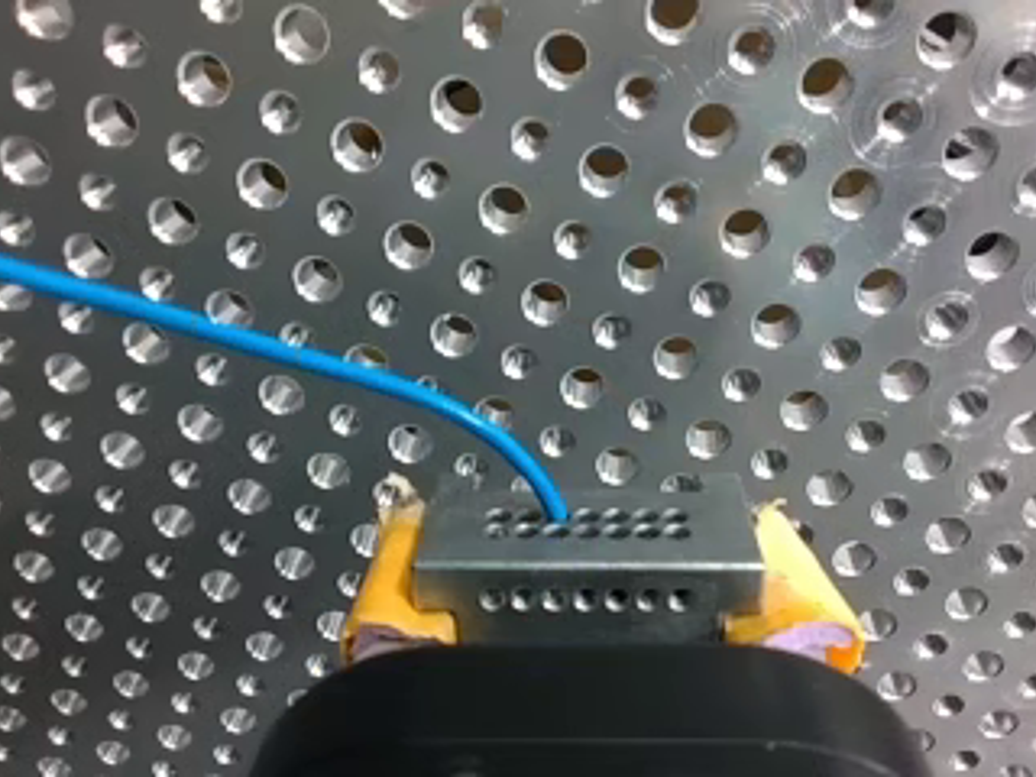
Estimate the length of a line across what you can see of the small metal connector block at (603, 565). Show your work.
True size ≈ 4.0 cm
Endpoints: (414, 575), (760, 558)
Size in pixels = √((760 − 414)² + (575 − 558)²) = 346 px
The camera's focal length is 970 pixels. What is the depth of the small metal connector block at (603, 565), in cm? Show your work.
Depth = focal length × true size ÷ size in pixels = 970 × 4.0 ÷ 346 = 11.2 cm
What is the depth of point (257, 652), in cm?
24.2
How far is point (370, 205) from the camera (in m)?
0.181
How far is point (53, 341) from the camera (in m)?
0.200
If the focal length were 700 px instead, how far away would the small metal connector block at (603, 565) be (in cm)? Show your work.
Depth = focal length × true size ÷ size in pixels = 700 × 4.0 ÷ 346 = 8.1 cm
